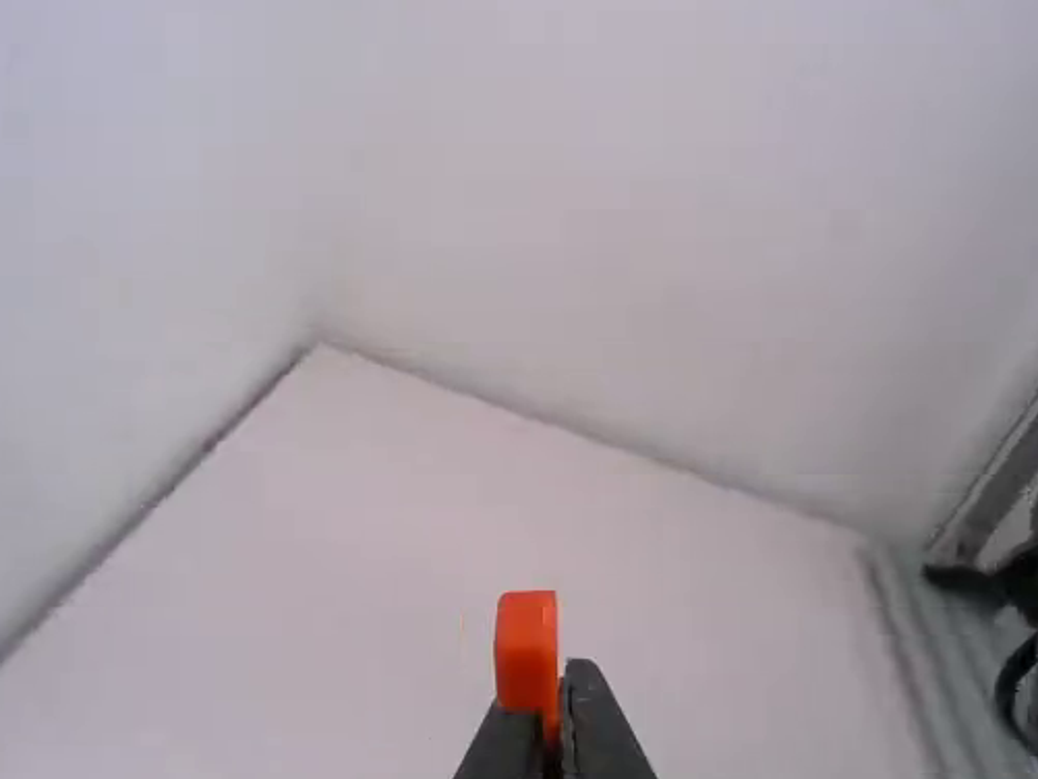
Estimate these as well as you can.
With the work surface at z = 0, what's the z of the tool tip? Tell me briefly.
I'd estimate 39.3 centimeters.
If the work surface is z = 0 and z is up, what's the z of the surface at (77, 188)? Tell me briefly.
Its height is 27.9 centimeters.
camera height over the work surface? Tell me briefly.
The camera is at 46.6 centimeters.
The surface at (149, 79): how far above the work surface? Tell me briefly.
Its height is 33.5 centimeters.
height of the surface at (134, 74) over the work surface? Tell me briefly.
Its height is 33.9 centimeters.
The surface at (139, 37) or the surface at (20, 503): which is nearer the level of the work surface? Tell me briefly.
The surface at (20, 503) is lower.
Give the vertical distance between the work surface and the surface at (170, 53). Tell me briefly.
Its height is 34.9 centimeters.
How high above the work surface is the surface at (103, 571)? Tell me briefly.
It's 0.0 centimeters up.
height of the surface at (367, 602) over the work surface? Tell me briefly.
Its height is 0.0 centimeters.
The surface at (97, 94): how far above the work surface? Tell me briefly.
It's 33.0 centimeters up.
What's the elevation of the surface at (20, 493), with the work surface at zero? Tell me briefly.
It's 9.6 centimeters up.
